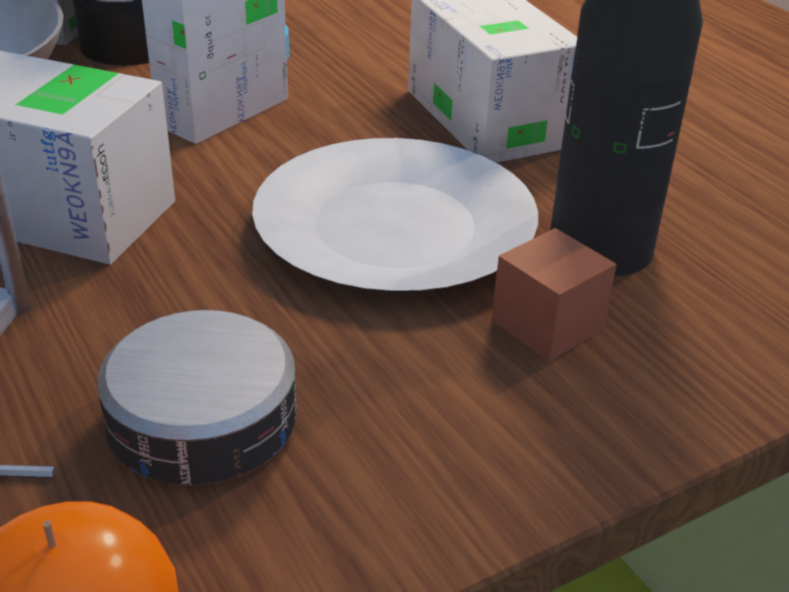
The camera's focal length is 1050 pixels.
| camera-to-can located at [198, 397] distance | 439 mm |
| distant one of the block located at [552, 293], the plate located at [394, 214] | The plate |
| measured depth of the box located at [492, 74] | 636 mm |
